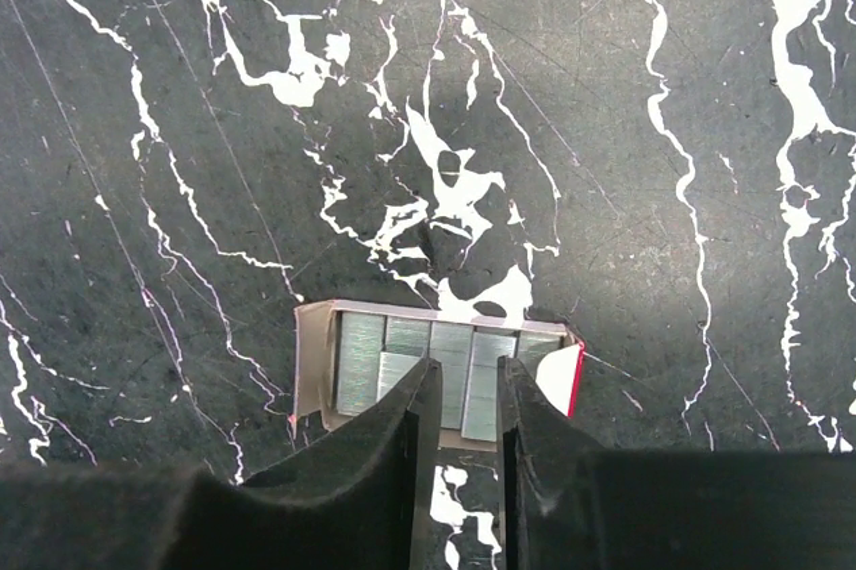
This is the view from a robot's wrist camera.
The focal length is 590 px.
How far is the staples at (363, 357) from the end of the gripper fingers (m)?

That's about 0.038 metres.

